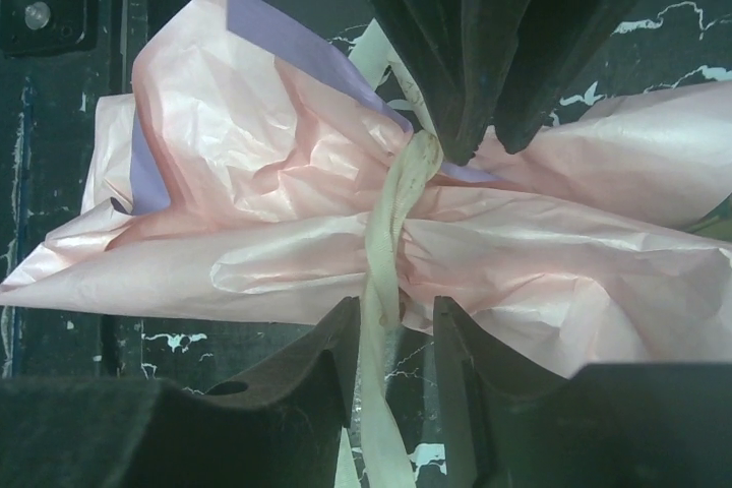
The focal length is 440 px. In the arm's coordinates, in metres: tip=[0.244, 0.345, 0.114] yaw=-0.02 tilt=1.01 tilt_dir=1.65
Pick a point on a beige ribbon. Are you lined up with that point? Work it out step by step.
Beige ribbon: at (391, 224)
Spot straight below the gripper: (406, 305)
Gap right in the picture ≈ -0.005 m
Gap up in the picture ≈ 0.031 m
Picture right, in the arm's axes = (cos(yaw), sin(yaw)) = (cos(-0.02), sin(-0.02)) = (1.000, -0.020)
Picture up, in the arm's axes = (-sin(yaw), cos(yaw)) = (0.020, 1.000)
Move = gap right × picture right + gap up × picture up = -0.005 × (1.000, -0.020) + 0.031 × (0.020, 1.000) = (-0.004, 0.031) m
Target = tip + move = (0.244, 0.345) + (-0.004, 0.031) = (0.240, 0.376) m
Distance to move = √((-0.004)² + 0.031²) = 0.031 m
Lined up (within 0.02 m)? 0.031 ≥ 0.02, so no
